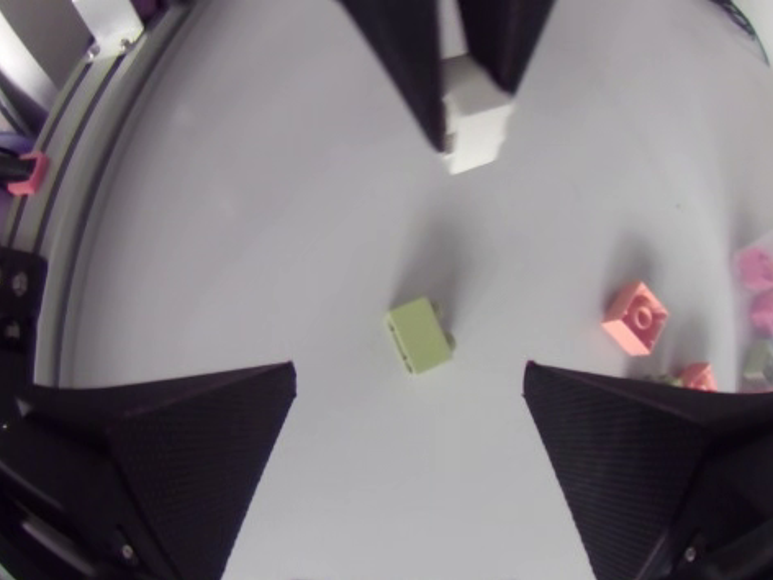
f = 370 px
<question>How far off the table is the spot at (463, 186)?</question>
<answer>0mm.</answer>
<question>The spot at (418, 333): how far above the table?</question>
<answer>32mm.</answer>
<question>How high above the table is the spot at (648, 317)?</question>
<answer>20mm.</answer>
